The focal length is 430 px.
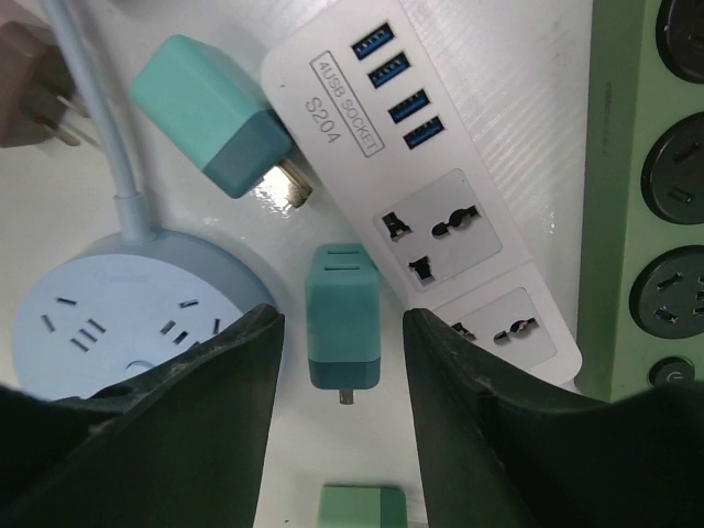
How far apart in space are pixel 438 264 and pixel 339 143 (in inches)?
2.12

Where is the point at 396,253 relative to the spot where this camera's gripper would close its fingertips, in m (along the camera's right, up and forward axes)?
(0.019, 0.021, 0.002)

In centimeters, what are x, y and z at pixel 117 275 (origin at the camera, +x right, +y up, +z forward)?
(-8.6, -0.6, 15.9)

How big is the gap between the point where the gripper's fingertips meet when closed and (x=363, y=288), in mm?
12

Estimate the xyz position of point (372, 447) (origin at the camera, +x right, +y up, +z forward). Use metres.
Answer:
(0.012, -0.096, 0.220)

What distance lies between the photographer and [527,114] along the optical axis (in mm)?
161

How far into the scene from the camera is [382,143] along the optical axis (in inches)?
5.43

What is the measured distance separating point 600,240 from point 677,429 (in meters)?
0.15

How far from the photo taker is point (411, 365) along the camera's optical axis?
5.14 inches

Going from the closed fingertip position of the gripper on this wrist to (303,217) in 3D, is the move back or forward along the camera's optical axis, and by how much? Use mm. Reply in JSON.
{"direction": "forward", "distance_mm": 29}

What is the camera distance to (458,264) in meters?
0.15

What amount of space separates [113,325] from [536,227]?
17.3 cm

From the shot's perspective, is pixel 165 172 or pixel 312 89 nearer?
pixel 312 89

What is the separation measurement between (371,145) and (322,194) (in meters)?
0.04

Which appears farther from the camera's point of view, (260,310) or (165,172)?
(165,172)

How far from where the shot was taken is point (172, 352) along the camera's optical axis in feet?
0.56

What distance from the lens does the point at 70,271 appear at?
0.525 feet

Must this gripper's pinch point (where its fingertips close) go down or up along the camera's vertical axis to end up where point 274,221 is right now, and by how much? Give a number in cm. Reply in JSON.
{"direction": "up", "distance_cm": 3.5}

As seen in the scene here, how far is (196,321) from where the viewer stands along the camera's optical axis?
16.5cm

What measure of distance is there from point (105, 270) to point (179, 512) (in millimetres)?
116

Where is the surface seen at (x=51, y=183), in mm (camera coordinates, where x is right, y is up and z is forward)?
(-123, 32, 176)

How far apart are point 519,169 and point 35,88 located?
17.6 cm

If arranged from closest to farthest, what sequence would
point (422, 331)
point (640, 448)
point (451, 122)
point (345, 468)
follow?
point (640, 448) → point (422, 331) → point (451, 122) → point (345, 468)

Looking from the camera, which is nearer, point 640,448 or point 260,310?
point 640,448

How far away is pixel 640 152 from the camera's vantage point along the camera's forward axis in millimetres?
138

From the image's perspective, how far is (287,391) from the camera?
0.21m

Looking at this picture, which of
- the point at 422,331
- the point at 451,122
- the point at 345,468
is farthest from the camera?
the point at 345,468
